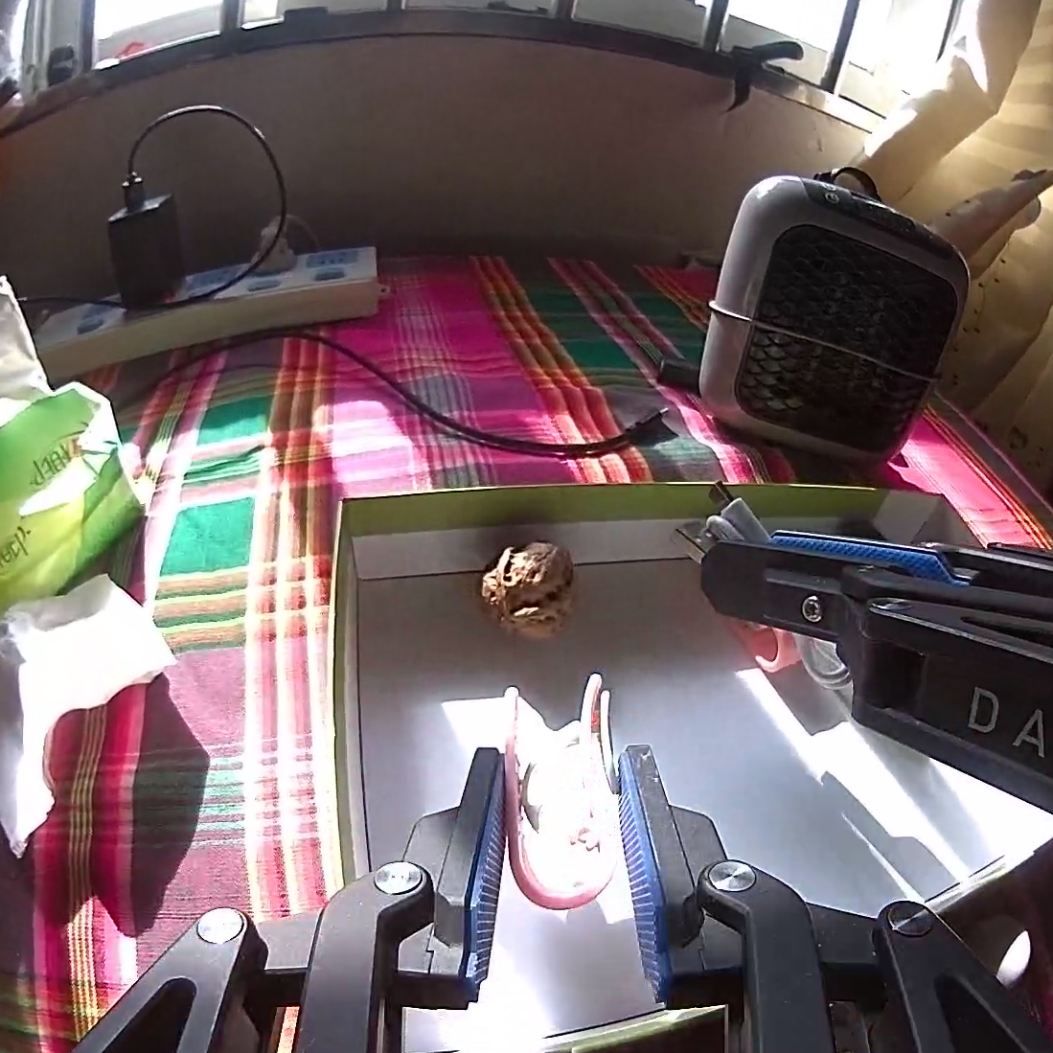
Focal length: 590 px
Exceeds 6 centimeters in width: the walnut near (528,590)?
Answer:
no
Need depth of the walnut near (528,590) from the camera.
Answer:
161 millimeters
